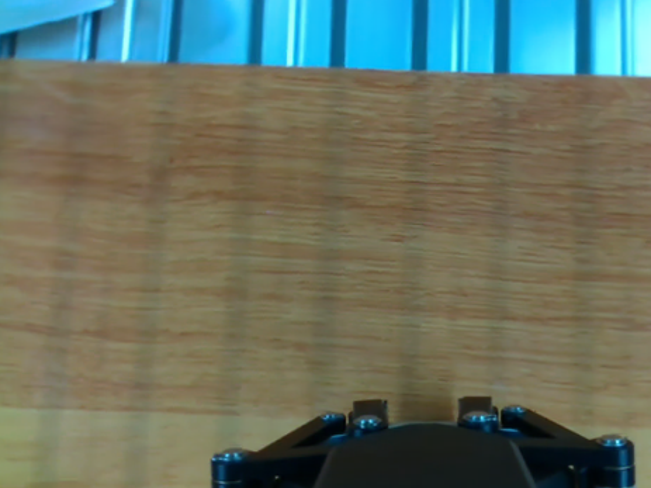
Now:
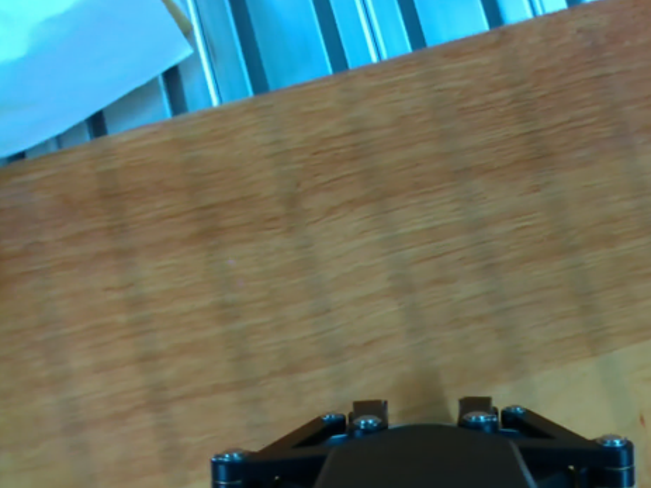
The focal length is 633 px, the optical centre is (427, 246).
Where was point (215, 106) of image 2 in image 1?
[123, 61]
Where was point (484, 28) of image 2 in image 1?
[405, 68]
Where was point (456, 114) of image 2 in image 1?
[347, 141]
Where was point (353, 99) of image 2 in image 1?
[254, 95]
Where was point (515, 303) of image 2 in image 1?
[339, 342]
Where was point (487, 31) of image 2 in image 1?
[407, 71]
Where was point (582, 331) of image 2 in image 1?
[394, 390]
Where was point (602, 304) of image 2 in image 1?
[422, 371]
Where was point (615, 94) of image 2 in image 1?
[507, 172]
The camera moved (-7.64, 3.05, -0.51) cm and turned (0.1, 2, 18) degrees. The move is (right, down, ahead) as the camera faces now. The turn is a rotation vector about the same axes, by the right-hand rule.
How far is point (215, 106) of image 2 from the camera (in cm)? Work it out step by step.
Same point in image 1: (123, 61)
Lens distortion: small
With the camera's turn undone = (123, 61) rotated by (-0.1, -2, -18) degrees = (52, 167)
Disparity in x = 52 - 215 = -163 px
Pixels from centre = 52 - 427 = -375 px
Depth = (focal length × move right - pixels from centre × move ahead) / disparity = (633 × (-7.64) - (-375) × (-0.51)) / (-163) = (-4836.12 - 191.25) / (-163) = -5027.37 / (-163) = 30.8 cm
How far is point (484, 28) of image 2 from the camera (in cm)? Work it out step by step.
Same point in image 1: (405, 68)
Lens distortion: small
With the camera's turn undone = (405, 68) rotated by (-0.1, -2, -18) degrees = (329, 88)
Disparity in x = 329 - 484 = -155 px
Pixels from centre = 329 - 427 = -98 px
Depth = (focal length × move right - pixels from centre × move ahead) / disparity = (633 × (-7.64) - (-98) × (-0.51)) / (-155) = (-4836.12 - 49.98) / (-155) = -4886.1 / (-155) = 31.5 cm
